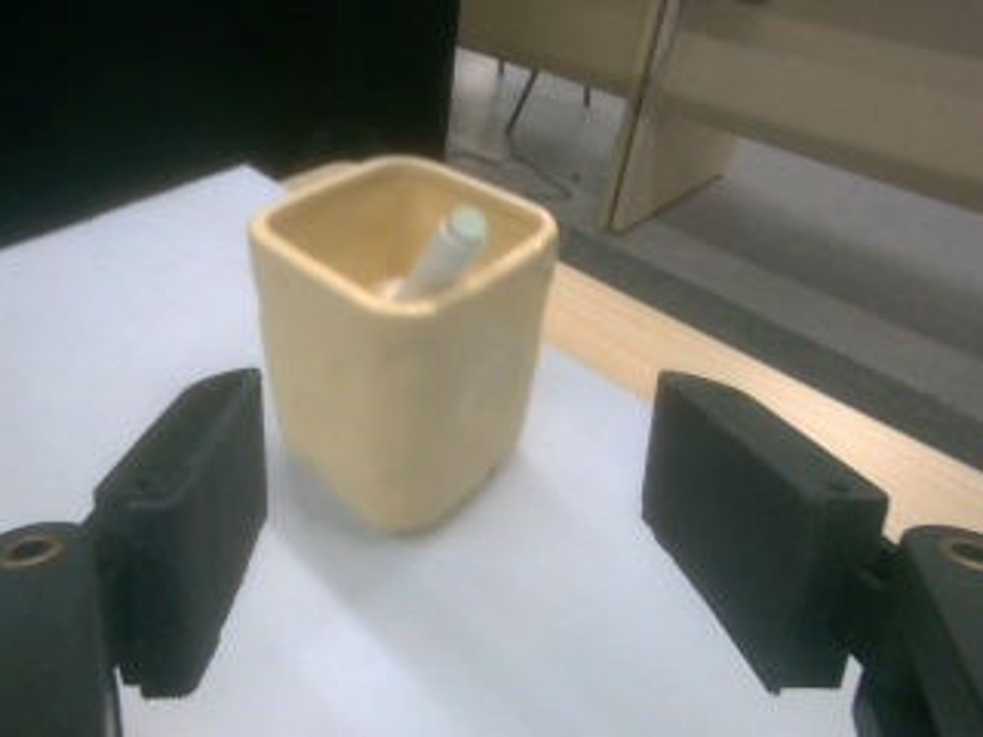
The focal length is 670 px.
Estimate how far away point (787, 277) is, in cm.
163.1
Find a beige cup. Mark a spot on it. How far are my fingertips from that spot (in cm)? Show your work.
Where the fingertips would meet: at (451, 408), depth ≈ 11.2 cm
Beige cup: at (400, 376), depth ≈ 19.7 cm
Forward = object depth - fingertip depth = 19.7 - 11.2 = 8.5 cm
Right of the fingertips ≈ -0.8 cm
Down from the fingertips ≈ -0.4 cm
Total distance = √(forward² + right² + down²) = √(8.5² + (-0.8)² + (-0.4)²) = 8.5 cm
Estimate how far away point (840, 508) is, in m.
0.067
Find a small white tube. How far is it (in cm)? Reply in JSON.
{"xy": [456, 244], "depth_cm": 17.5}
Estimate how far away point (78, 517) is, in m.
0.265
